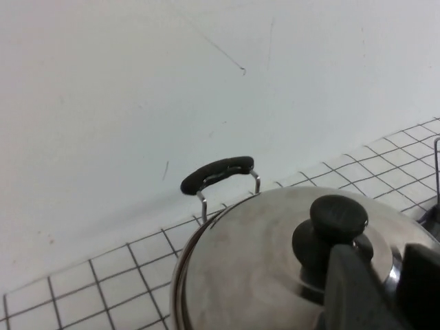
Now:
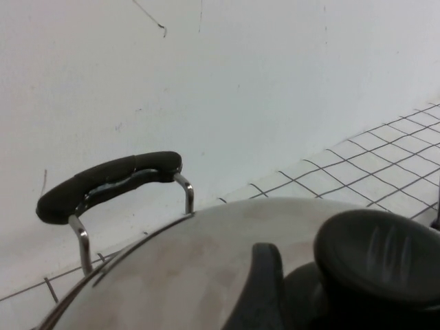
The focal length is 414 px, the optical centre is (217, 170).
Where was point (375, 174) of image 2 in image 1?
[401, 168]
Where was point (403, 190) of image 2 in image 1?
[420, 180]
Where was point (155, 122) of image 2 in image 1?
[234, 130]
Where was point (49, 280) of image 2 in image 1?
[164, 230]
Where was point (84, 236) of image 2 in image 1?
[205, 201]
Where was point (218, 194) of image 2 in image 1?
[275, 179]
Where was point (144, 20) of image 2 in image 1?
[231, 68]
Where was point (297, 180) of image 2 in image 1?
[336, 170]
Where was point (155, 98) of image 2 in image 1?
[235, 115]
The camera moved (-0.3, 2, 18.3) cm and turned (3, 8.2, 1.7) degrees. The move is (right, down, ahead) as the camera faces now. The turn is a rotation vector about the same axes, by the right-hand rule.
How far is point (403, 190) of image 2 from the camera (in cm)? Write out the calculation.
In image 1: (420, 180)
Lens distortion: small
Without the rotation = (420, 180) rotated by (-3, -8.2, -1.7) degrees = (352, 196)
Disparity in x = 352 - 403 = -51 px
Pixels from centre = 352 - 217 = 135 px
Depth = (focal length × move right - pixels from centre × move ahead) / disparity = (414 × (-0.3) - 135 × 18.3) / (-51) = (-124.2 - 2470.5) / (-51) = -2594.7 / (-51) = 50.9 cm
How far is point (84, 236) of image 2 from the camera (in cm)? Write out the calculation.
In image 1: (205, 201)
Lens distortion: small
Without the rotation = (205, 201) rotated by (-3, -8.2, -1.7) degrees = (146, 225)
Disparity in x = 146 - 84 = 62 px
Pixels from centre = 146 - 217 = -71 px
Depth = (focal length × move right - pixels from centre × move ahead) / disparity = (414 × (-0.3) - (-71) × 18.3) / 62 = (-124.2 - (-1299.3)) / 62 = 1175.1 / 62 = 19.0 cm
